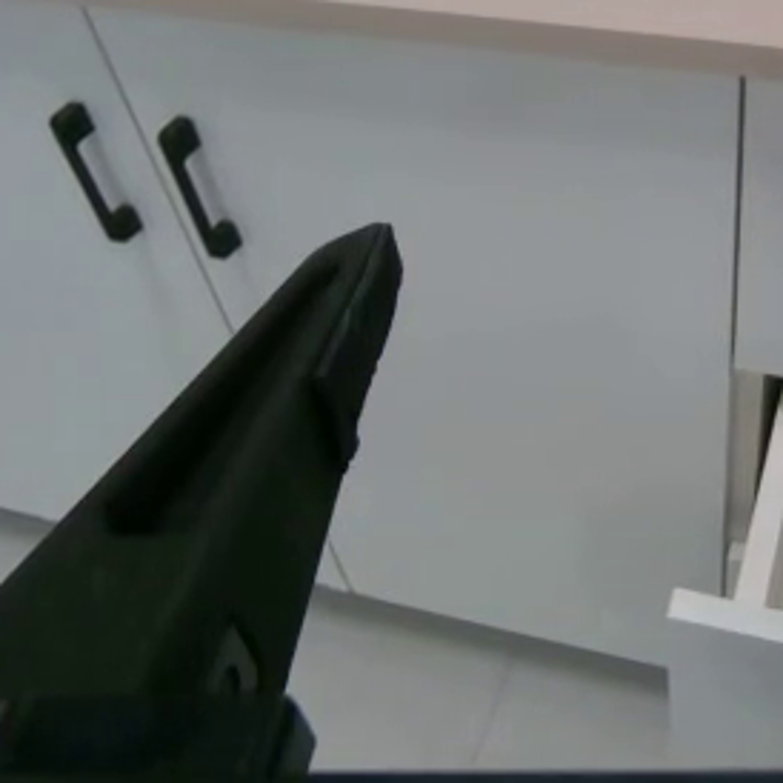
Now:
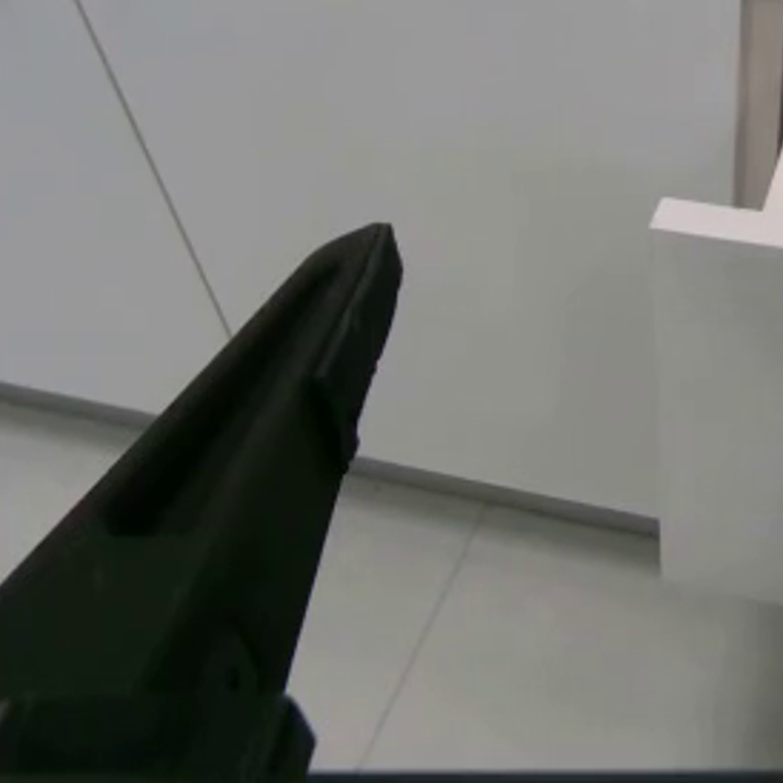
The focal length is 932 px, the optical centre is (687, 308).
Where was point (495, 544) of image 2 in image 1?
[529, 670]
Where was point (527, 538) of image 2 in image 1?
[555, 665]
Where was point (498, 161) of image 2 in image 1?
[546, 442]
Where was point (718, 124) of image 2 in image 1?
[712, 437]
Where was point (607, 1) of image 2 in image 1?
[632, 362]
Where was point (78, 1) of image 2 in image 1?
[225, 318]
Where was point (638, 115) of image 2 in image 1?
[653, 426]
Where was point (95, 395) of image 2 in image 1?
hidden
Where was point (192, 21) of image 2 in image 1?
hidden
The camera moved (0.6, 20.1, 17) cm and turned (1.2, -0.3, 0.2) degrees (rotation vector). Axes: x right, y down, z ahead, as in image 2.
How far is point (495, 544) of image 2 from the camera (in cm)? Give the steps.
In image 1: (529, 670)
Lens distortion: small
With the camera's turn undone = (529, 670) rotated by (-1.2, 0.3, -0.2) degrees = (534, 693)
Parallax in y = 693 - 544 = 149 px
Pixels from centre = 693 - 308 = 385 px
Depth = (focal length * move down - pixels from centre * move ahead) / parallax = (932 * 20.1 - 385 * 17) / 149 = (18733.2 - 6545) / 149 = 12188.2 / 149 = 81.8 cm
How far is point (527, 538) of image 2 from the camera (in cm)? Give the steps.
In image 1: (555, 665)
Lens distortion: small
With the camera's turn undone = (555, 665) rotated by (-1.2, 0.3, -0.2) degrees = (560, 688)
Parallax in y = 688 - 538 = 150 px
Pixels from centre = 688 - 308 = 380 px
Depth = (focal length * move down - pixels from centre * move ahead) / parallax = (932 * 20.1 - 380 * 17) / 150 = (18733.2 - 6460) / 150 = 12273.2 / 150 = 81.8 cm
